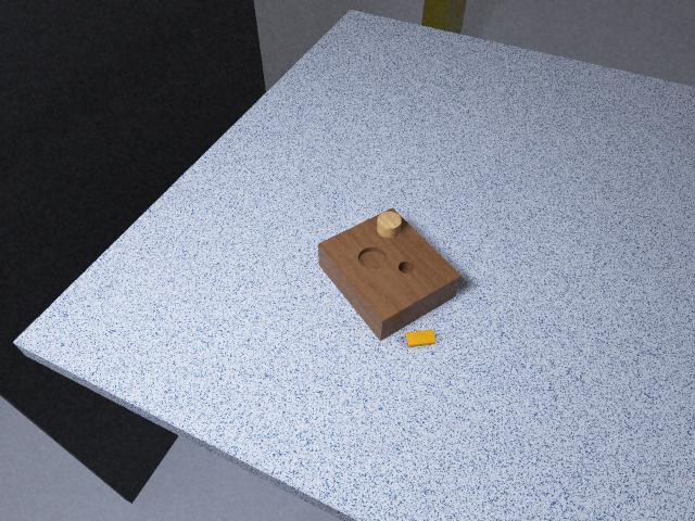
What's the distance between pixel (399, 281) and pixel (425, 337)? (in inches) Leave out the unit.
2

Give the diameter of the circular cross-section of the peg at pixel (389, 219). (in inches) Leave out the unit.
1

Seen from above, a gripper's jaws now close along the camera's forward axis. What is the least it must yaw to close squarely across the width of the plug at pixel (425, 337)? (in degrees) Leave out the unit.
8

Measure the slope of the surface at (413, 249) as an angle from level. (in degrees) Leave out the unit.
0

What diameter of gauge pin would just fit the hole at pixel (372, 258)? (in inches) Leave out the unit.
1

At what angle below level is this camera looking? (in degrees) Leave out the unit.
51

